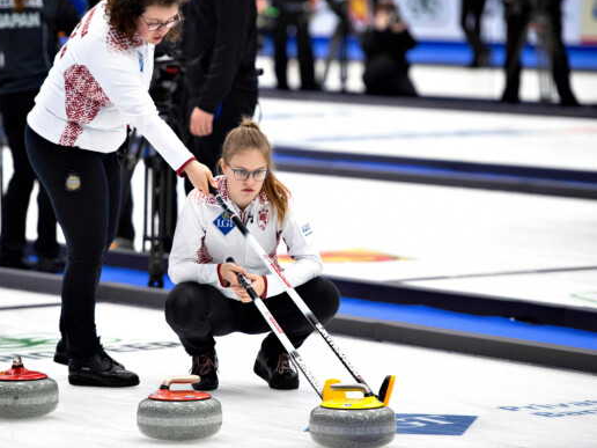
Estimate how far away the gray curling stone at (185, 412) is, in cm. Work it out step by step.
Opposite edges: (136, 411), (222, 411)
Actual size ≈ 24.1 cm
Size in the image = 222 − 136 = 86 px
Focal length ≈ 2730 px
Distance = focal length × actual size / size in the image = 2730 × 24.1 / 86 = 765.0 cm
